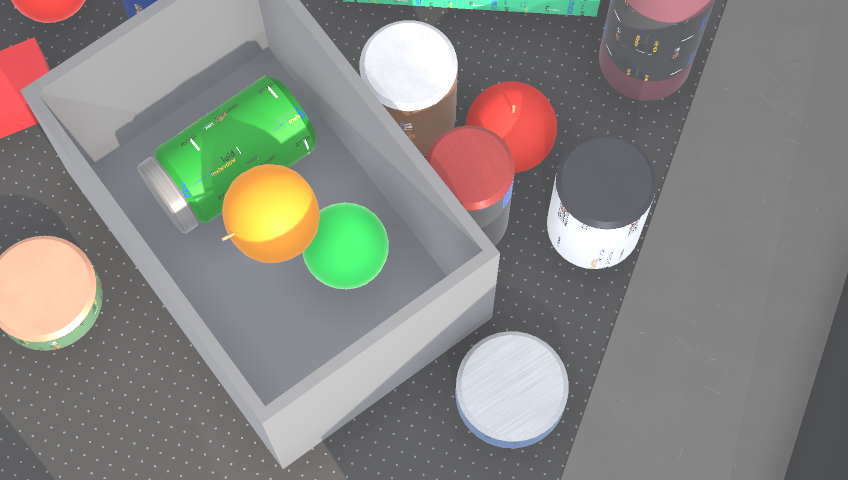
[request] The ball seen at (347, 246) — depth?
[a] 277 cm [b] 130 cm [c] 61 cm
[reply] b
[request] Work out how far the jar seen at (226, 151) is from the camera's viewpoint.
[a] 73 cm [b] 132 cm [c] 23 cm [d] 41 cm
[reply] b
[request] How far does the camera sit from the can seen at (511, 389)?
[a] 64 cm [b] 130 cm
[reply] b
